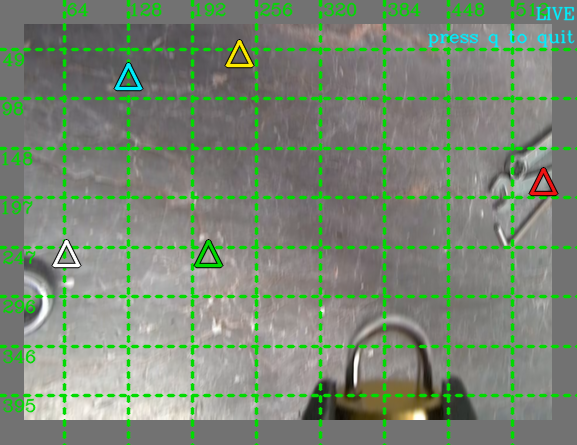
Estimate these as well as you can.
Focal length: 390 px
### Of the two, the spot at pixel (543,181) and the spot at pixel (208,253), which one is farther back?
the spot at pixel (543,181)

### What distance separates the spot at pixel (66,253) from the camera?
~21 cm

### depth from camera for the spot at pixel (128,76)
~20 cm

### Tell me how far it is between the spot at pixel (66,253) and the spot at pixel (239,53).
~12 cm

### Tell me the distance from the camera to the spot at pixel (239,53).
~22 cm

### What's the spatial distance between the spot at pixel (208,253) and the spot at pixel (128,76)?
~9 cm

